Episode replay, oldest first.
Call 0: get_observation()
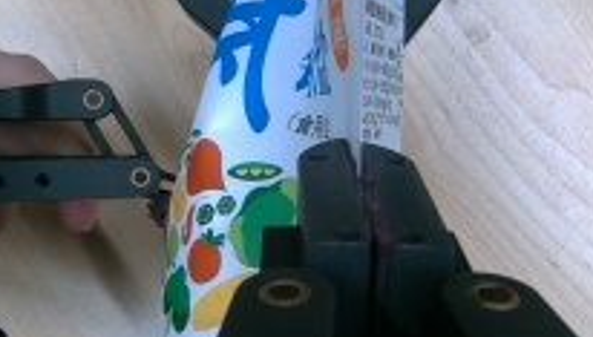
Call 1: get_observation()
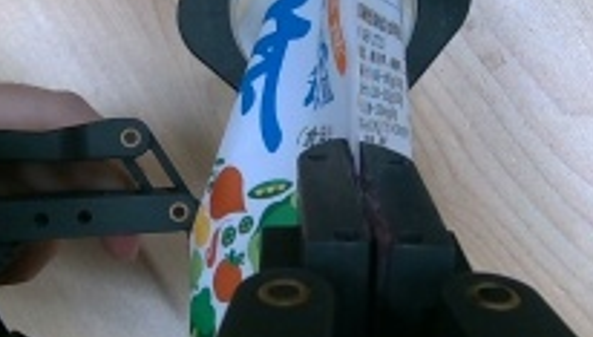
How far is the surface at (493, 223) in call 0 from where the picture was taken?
~26.6 centimetres
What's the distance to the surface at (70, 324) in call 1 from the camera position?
~27.8 centimetres
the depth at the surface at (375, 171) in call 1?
~10.0 centimetres
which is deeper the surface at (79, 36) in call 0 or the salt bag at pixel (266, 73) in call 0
the surface at (79, 36) in call 0
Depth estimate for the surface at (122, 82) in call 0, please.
~26.7 centimetres
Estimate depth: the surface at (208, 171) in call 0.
~15.7 centimetres
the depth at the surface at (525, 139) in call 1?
~26.8 centimetres
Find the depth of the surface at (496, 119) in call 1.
~26.9 centimetres
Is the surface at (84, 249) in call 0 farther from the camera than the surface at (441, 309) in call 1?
yes
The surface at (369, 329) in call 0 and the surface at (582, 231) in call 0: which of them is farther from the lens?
the surface at (582, 231) in call 0
